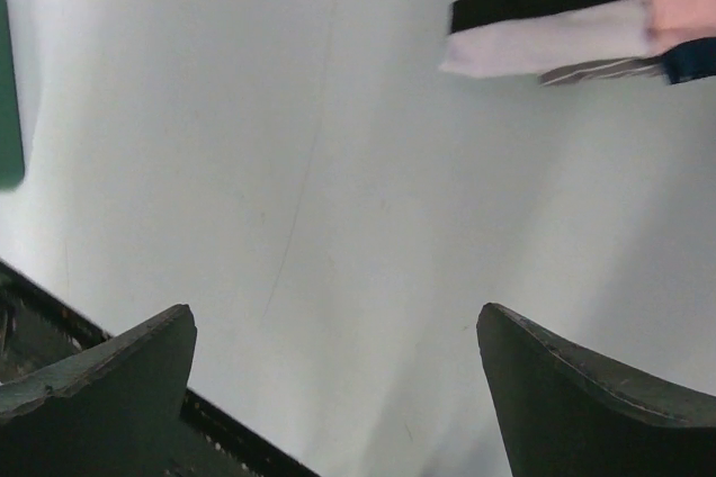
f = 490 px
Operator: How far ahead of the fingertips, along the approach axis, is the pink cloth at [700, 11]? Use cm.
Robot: Approximately 14.6 cm.
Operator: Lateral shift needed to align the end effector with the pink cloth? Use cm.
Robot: It comes to 16.7 cm to the right.
